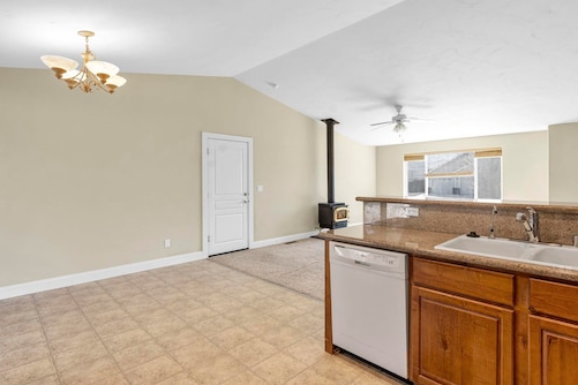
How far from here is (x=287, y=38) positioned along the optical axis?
3523 millimetres

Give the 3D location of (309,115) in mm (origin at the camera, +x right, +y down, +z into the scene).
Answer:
(463, -1619, 6610)

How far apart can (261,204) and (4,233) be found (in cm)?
340

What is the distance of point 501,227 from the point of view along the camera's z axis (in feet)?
6.28

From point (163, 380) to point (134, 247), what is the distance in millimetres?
2797

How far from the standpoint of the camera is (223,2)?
263cm

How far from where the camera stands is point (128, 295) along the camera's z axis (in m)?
3.73

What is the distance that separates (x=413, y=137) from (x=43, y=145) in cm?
662

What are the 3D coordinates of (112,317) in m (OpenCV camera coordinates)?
(-1.64, 1.17, 3.18)

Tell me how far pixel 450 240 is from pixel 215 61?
144 inches

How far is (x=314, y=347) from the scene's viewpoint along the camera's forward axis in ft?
7.99

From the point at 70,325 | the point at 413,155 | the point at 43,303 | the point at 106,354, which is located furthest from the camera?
the point at 413,155

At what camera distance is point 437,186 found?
296 inches

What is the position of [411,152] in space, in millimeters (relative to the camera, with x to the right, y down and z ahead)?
(3152, -1024, 7840)

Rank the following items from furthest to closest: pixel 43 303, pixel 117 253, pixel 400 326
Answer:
pixel 117 253, pixel 43 303, pixel 400 326

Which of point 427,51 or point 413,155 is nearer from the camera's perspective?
point 427,51

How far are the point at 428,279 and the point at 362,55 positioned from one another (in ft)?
10.3

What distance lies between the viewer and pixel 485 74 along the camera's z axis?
12.6 feet

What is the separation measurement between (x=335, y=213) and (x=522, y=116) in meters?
3.77

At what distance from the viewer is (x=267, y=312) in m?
3.11

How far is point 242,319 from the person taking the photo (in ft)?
9.79

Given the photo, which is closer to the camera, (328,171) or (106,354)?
(106,354)
